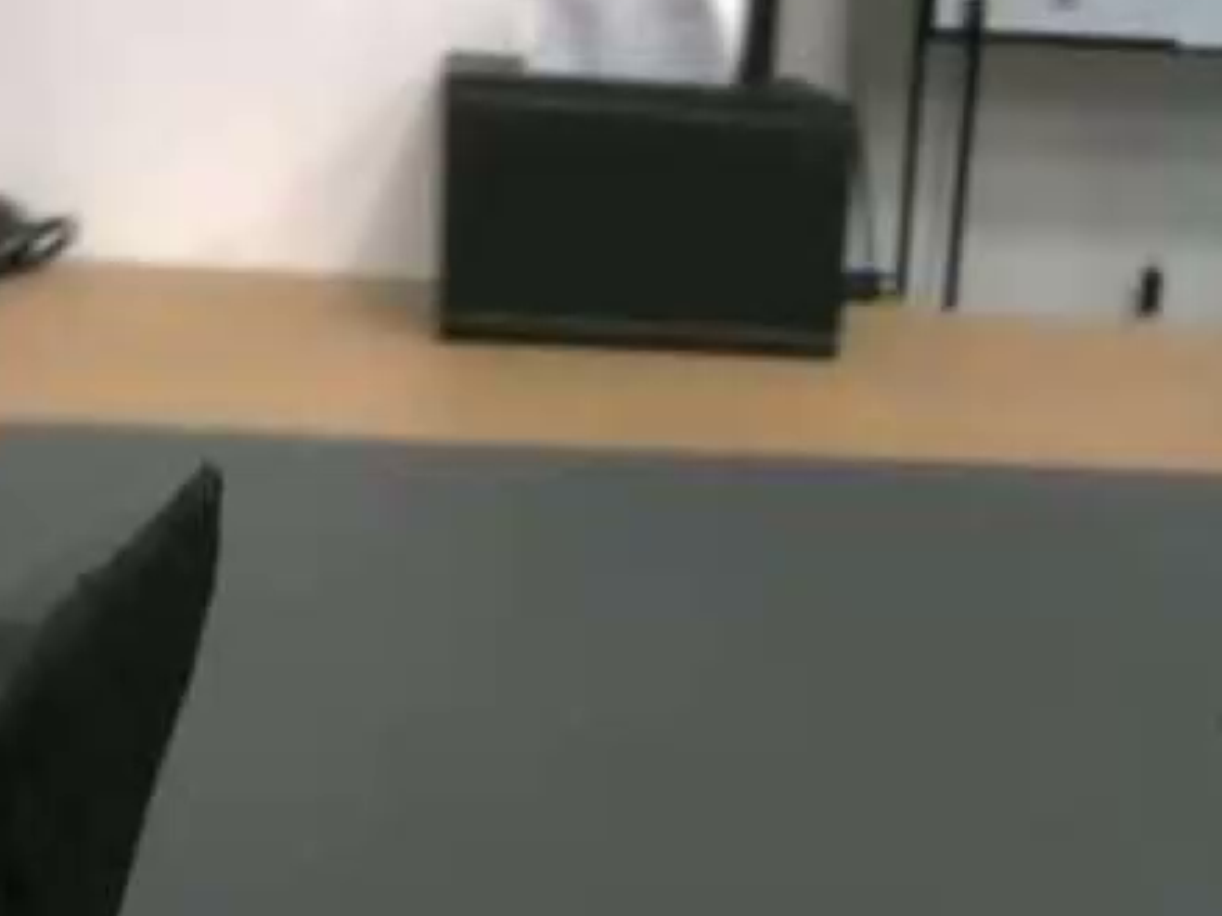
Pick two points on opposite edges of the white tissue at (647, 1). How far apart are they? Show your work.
Actual size: about 11.6 cm
Endpoints: (513, 1), (747, 1)
Size in the image = 747 - 513 = 234 px
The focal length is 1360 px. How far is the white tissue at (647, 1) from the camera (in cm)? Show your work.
Distance from the camera = focal length * actual size / size in the image = 1360 * 11.6 / 234 = 67.4 cm
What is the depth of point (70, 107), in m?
0.73
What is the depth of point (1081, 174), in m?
3.08
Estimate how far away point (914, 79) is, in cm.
275.8
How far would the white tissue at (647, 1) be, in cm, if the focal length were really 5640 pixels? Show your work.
Distance from the camera = focal length * actual size / size in the image = 5640 * 11.6 / 234 = 279.6 cm
